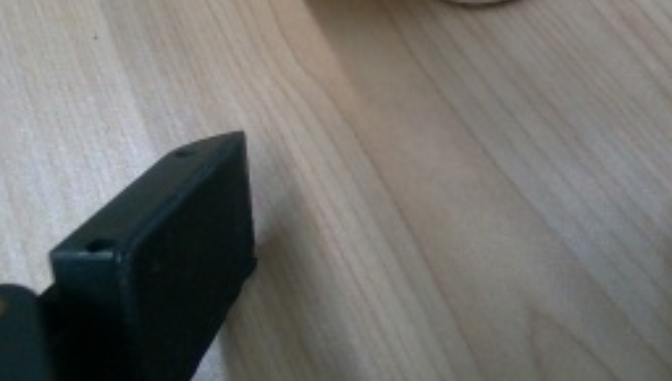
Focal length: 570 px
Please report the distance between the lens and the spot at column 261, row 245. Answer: 0.106m
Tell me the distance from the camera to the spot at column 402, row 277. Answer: 0.100m
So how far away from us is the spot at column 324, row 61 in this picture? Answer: 0.120m
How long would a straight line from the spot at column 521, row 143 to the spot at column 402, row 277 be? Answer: 0.034m
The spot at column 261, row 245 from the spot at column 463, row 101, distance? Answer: 0.048m
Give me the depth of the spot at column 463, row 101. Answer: 0.111m
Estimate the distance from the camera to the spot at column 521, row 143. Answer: 0.106m
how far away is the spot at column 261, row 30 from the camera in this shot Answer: 0.125m
